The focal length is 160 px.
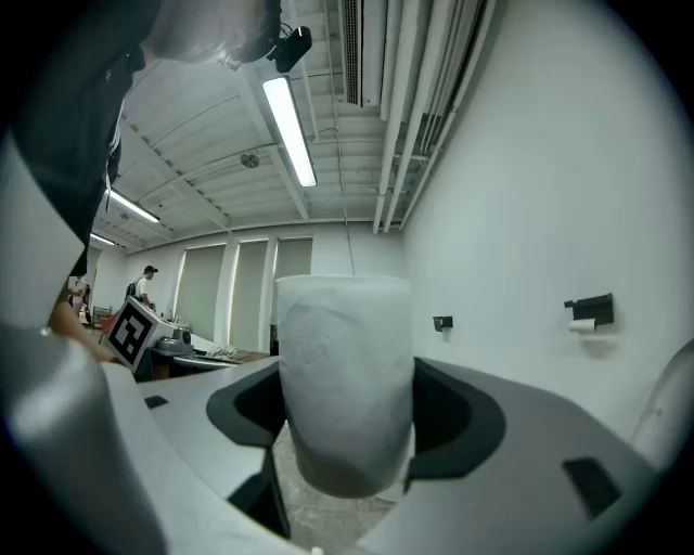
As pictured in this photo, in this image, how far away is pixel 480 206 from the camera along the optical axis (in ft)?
2.792

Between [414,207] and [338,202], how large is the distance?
115.2 centimetres

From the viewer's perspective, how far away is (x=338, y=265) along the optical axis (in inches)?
102.18

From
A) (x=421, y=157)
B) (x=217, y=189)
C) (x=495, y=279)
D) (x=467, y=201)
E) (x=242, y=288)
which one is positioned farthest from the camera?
(x=242, y=288)

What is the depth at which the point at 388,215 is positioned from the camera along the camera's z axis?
217.2cm

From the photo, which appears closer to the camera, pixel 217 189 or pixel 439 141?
pixel 439 141

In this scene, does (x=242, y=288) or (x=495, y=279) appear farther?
(x=242, y=288)

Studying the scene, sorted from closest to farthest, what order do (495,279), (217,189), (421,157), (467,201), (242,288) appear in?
(495,279)
(467,201)
(421,157)
(217,189)
(242,288)

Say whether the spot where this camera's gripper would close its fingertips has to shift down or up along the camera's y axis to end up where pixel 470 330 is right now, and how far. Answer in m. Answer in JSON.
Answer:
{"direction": "down", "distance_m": 0.329}

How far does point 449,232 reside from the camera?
1.276m

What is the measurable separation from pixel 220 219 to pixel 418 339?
3.821 meters

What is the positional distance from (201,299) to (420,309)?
154.58 inches

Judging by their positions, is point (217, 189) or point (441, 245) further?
point (217, 189)

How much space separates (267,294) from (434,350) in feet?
8.381

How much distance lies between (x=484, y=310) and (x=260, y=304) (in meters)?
2.903

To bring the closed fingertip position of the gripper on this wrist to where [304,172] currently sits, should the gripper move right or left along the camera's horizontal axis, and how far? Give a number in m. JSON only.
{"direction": "left", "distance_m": 0.464}

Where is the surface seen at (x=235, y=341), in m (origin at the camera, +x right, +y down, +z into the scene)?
(-2.017, 1.154, 2.481)

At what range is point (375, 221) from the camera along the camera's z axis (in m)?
2.344

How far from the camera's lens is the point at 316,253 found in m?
2.664

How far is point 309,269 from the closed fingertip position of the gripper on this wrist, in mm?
2659

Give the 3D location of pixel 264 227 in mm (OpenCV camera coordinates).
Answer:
(-1629, -975, 2877)

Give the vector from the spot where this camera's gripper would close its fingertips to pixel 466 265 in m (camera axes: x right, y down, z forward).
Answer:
(0.887, -0.147, 0.957)

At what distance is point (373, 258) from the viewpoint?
2.581 metres

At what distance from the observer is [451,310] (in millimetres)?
1264

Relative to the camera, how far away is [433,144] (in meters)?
1.138

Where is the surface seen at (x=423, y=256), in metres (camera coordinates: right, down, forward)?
(0.902, -0.256, 1.863)

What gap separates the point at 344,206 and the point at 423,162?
1.342 metres
